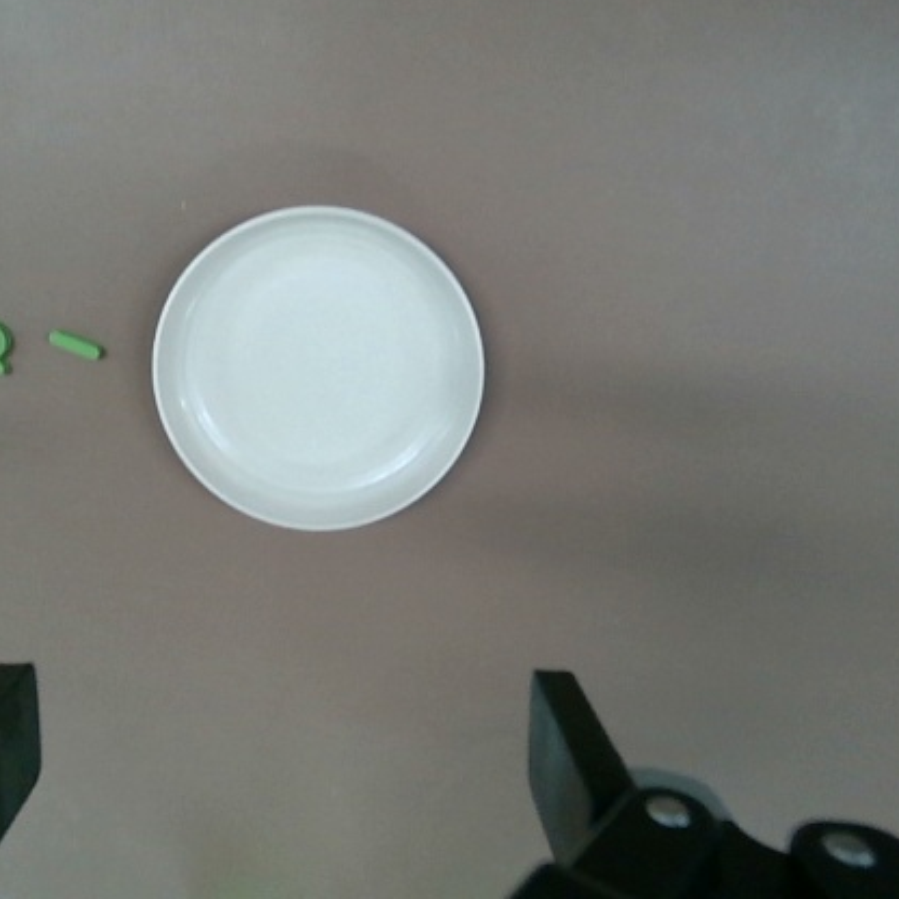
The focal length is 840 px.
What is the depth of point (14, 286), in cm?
52.1
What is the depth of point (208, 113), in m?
0.493
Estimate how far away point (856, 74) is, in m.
0.476
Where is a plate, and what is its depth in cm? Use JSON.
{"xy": [320, 359], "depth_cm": 52.1}
